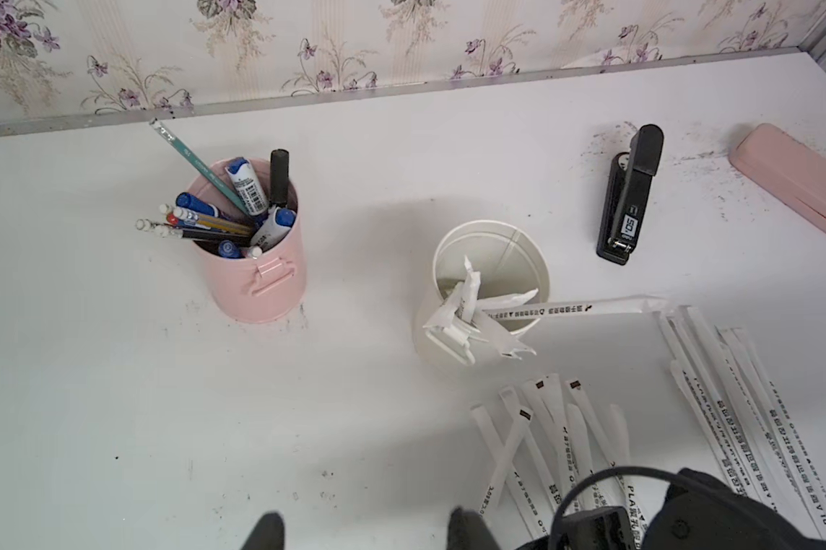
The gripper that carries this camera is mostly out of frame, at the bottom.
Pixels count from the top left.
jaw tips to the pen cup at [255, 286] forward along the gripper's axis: 28 centimeters
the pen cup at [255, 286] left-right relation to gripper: left
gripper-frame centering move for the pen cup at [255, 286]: left: 10 centimeters and down: 11 centimeters
